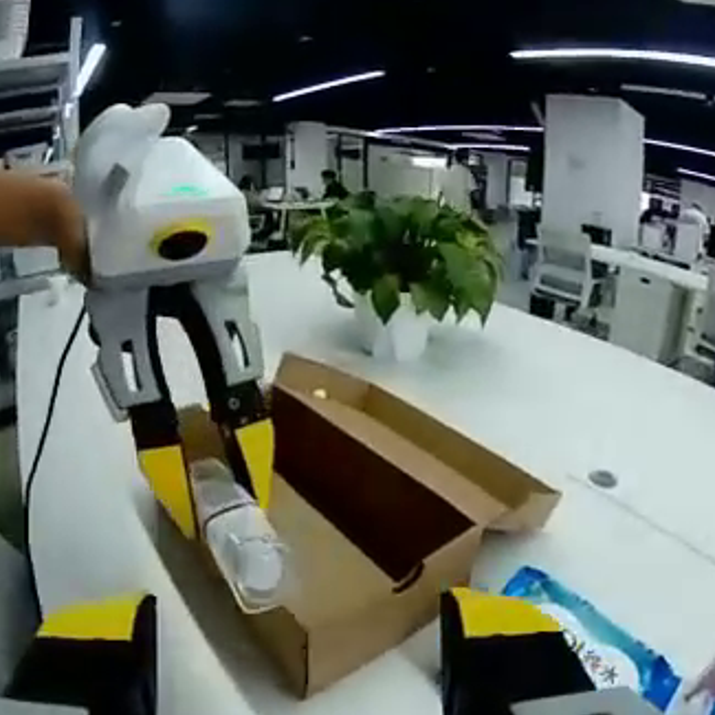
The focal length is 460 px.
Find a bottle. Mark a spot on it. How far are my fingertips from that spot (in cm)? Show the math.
Where the fingertips would meet: at (335, 583), depth ~ 12.8 cm
Bottle: at (247, 551), depth ~ 16.8 cm
Forward = object depth - fingertip depth = 16.8 - 12.8 = 4.0 cm
Right of the fingertips ~ -3.0 cm
Down from the fingertips ~ 0.4 cm
Straight-line distance = sqrt(forward**2 + right**2 + down**2) = sqrt(4.0**2 + (-3.0)**2 + 0.4**2) = 5.0 cm
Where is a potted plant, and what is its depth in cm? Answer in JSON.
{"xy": [419, 260], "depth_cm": 70.5}
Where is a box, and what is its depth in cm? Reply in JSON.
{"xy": [386, 500], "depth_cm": 38.8}
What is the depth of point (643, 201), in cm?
419.5
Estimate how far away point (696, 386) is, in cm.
71.1
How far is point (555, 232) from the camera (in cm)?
286.0
